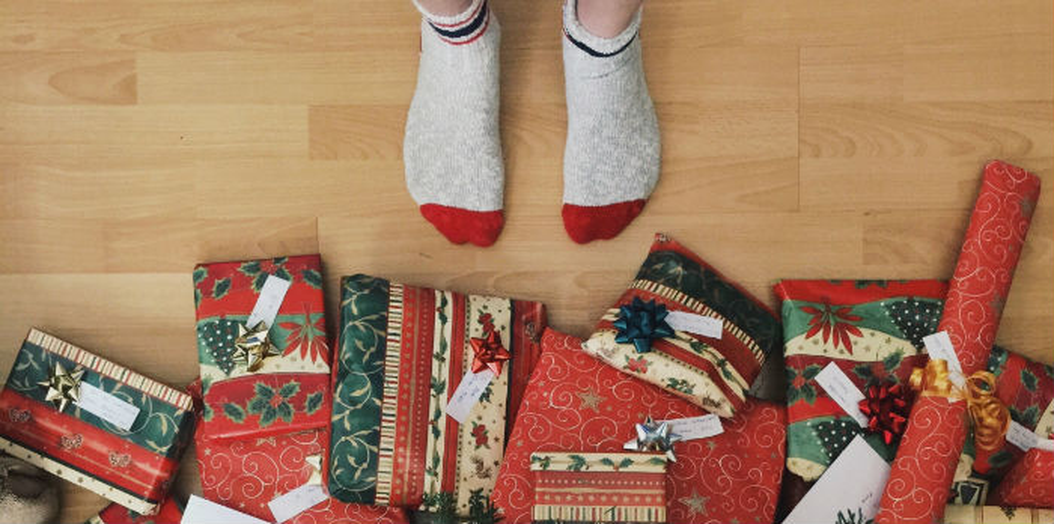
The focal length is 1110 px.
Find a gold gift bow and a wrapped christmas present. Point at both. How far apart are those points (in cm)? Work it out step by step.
Gold gift bow: pixel (974, 398), depth ≈ 121.5 cm
Wrapped christmas present: pixel (425, 393), depth ≈ 122.9 cm
Gap across the image ≈ 60.4 cm
Depth gap = 122.9 - 121.5 = 1.4 cm
Distance = √(gap across the image² + depth gap²) = √(60.4² + 1.4²) = 60.4 cm
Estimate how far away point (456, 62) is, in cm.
122.3
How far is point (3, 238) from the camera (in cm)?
131.7
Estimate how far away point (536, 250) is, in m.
1.318
